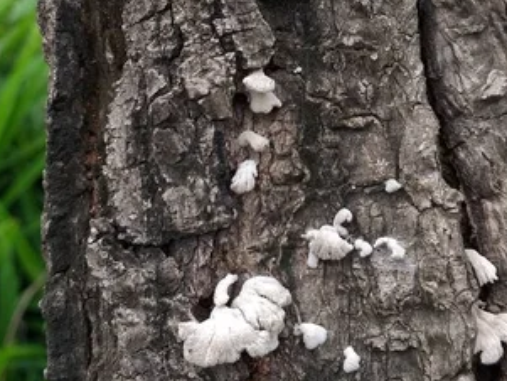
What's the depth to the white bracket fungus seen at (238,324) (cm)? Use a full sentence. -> The depth of the white bracket fungus seen at (238,324) is 34.3 centimetres.
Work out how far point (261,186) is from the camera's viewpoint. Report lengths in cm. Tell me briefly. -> The distance from the camera to point (261,186) is 36.1 centimetres.
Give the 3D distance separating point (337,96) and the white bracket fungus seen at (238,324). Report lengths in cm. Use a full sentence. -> Between point (337,96) and the white bracket fungus seen at (238,324), the distance is 7.9 centimetres.
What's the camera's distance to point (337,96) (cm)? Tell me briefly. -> The photo places point (337,96) at a depth of 36.9 centimetres.
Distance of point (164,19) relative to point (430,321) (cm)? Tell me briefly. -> The estimated distance from point (164,19) to point (430,321) is 12.6 centimetres.
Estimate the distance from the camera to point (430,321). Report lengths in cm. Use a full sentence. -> In this image, the depth of point (430,321) is roughly 35.8 centimetres.
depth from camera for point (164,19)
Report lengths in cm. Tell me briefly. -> The photo places point (164,19) at a depth of 36.1 centimetres.
